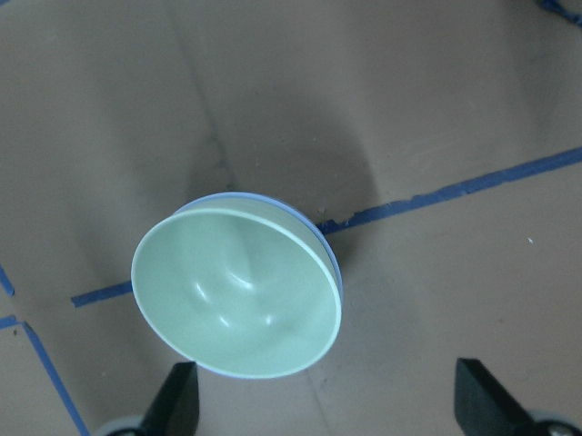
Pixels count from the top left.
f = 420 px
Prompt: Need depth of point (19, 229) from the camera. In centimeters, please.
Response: 35.3 centimetres

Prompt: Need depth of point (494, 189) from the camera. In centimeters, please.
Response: 29.0 centimetres

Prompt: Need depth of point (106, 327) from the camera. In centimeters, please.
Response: 36.8 centimetres

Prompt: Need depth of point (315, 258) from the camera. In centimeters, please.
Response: 23.6 centimetres

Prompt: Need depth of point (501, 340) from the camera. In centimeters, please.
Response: 31.9 centimetres

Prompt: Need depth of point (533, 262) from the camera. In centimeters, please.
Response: 29.9 centimetres

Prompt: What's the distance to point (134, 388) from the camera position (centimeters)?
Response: 38.2 centimetres

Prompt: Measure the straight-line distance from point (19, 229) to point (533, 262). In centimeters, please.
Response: 40.4 centimetres

